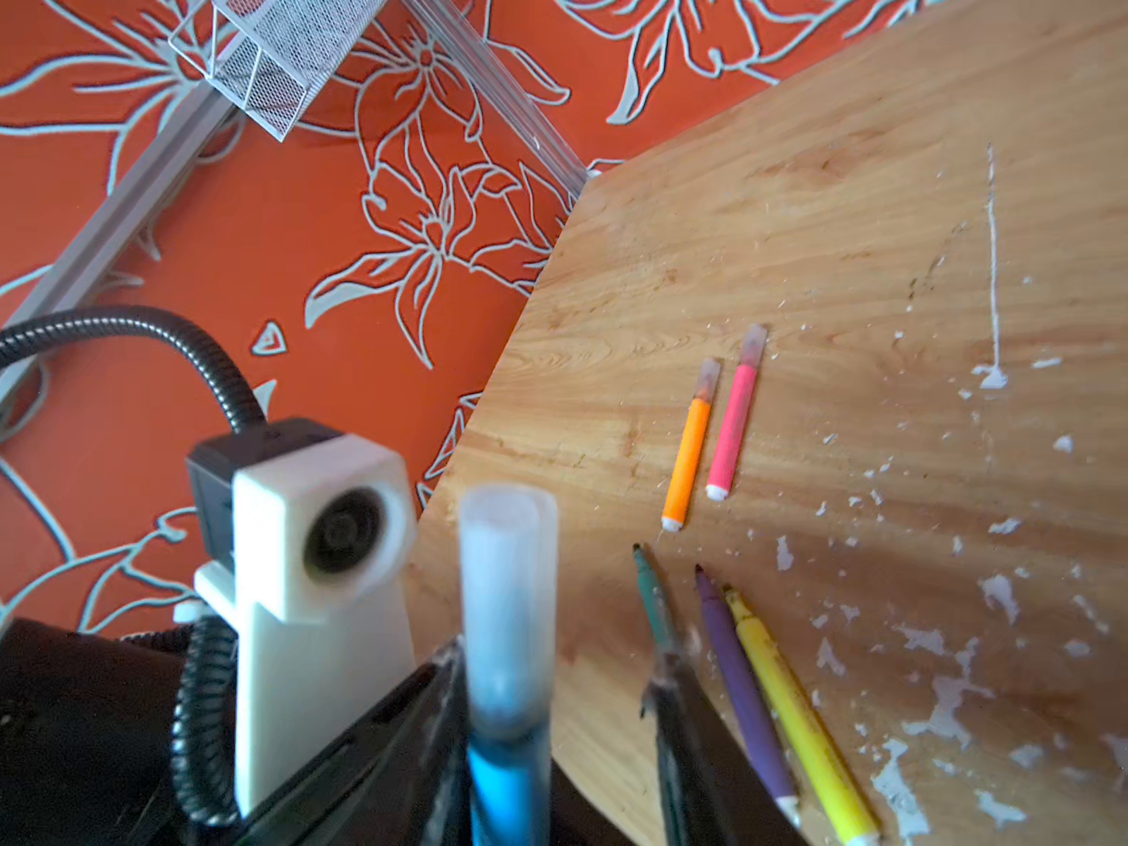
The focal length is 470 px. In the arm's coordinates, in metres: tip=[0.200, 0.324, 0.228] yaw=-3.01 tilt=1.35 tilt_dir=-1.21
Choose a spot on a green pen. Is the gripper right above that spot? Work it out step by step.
Green pen: pixel (651, 591)
Where the gripper would land: (915, 800)
Gap right in the image ~ -0.105 m
Gap up in the image ~ 0.115 m
Image right, in the arm's axes = (cos(yaw), sin(yaw)) = (cos(-3.01), sin(-3.01)) = (-0.991, -0.131)
Image up, in the arm's axes = (-sin(yaw), cos(yaw)) = (0.131, -0.991)
Move = gap right * image right + gap up * image up = -0.105 * (-0.991, -0.131) + 0.115 * (0.131, -0.991) = (0.119, -0.100) m
Target = tip + move = (0.200, 0.324) + (0.119, -0.100) = (0.319, 0.224) m
Length of the move = sqrt(0.119**2 + (-0.100)**2) = 0.155 m
Lined up (within 0.02 m)? 0.155 >= 0.02, so no
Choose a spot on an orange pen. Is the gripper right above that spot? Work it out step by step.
Orange pen: pixel (699, 415)
Where the gripper would land: (915, 800)
Gap right in the image ~ -0.039 m
Gap up in the image ~ 0.226 m
Image right, in the arm's axes = (cos(yaw), sin(yaw)) = (cos(-3.01), sin(-3.01)) = (-0.991, -0.131)
Image up, in the arm's axes = (-sin(yaw), cos(yaw)) = (0.131, -0.991)
Move = gap right * image right + gap up * image up = -0.039 * (-0.991, -0.131) + 0.226 * (0.131, -0.991) = (0.068, -0.219) m
Target = tip + move = (0.200, 0.324) + (0.068, -0.219) = (0.268, 0.105) m
Length of the move = sqrt(0.068**2 + (-0.219)**2) = 0.229 m
Lined up (within 0.02 m)? 0.229 >= 0.02, so no
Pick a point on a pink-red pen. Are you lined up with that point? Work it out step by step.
Pink-red pen: pixel (741, 395)
Where the gripper would land: (915, 800)
Gap right in the image ~ -0.004 m
Gap up in the image ~ 0.221 m
Image right, in the arm's axes = (cos(yaw), sin(yaw)) = (cos(-3.01), sin(-3.01)) = (-0.991, -0.131)
Image up, in the arm's axes = (-sin(yaw), cos(yaw)) = (0.131, -0.991)
Move = gap right * image right + gap up * image up = -0.004 * (-0.991, -0.131) + 0.221 * (0.131, -0.991) = (0.033, -0.218) m
Target = tip + move = (0.200, 0.324) + (0.033, -0.218) = (0.233, 0.106) m
Length of the move = sqrt(0.033**2 + (-0.218)**2) = 0.220 m
Lined up (within 0.02 m)? 0.220 >= 0.02, so no
